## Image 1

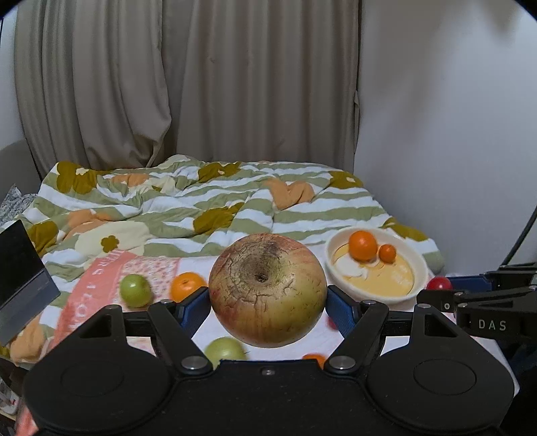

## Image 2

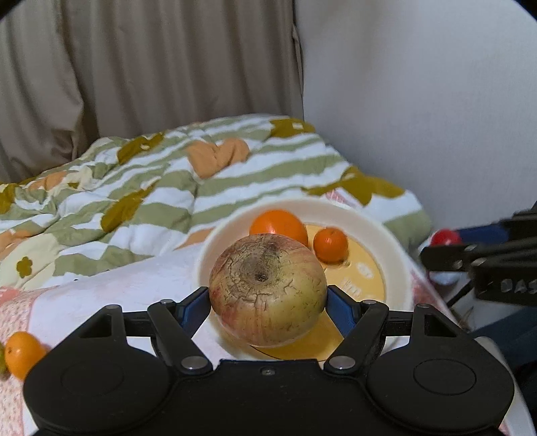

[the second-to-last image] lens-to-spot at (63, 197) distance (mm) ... 841
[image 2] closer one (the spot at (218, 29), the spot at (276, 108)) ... spot at (218, 29)
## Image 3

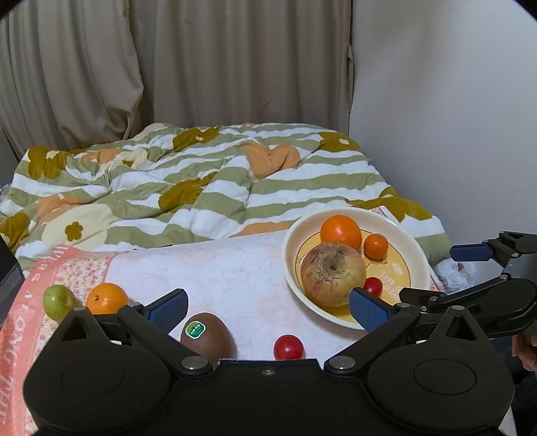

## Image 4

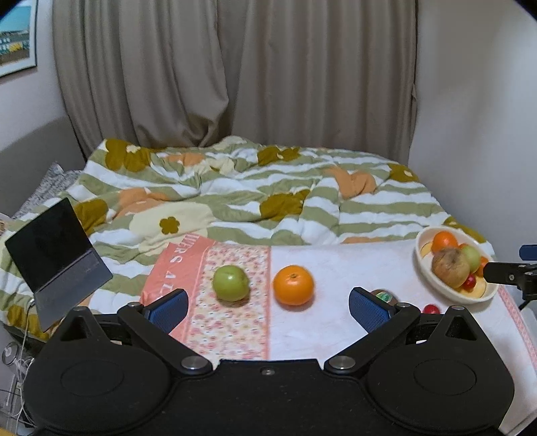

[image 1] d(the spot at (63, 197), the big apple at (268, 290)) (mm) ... 1191
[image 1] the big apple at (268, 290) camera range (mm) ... 124
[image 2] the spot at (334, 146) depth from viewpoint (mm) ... 1062
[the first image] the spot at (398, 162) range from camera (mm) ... 1059
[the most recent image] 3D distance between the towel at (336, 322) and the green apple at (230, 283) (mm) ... 156
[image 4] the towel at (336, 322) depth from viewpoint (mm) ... 326
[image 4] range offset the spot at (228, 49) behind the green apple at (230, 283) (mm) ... 731
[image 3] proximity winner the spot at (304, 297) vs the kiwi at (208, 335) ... kiwi at (208, 335)
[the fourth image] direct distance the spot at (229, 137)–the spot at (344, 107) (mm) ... 693
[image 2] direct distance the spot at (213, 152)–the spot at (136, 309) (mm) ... 674
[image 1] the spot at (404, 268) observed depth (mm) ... 435
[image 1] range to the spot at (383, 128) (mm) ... 1119
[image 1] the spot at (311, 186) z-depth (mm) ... 1101
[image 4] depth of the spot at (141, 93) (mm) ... 1090
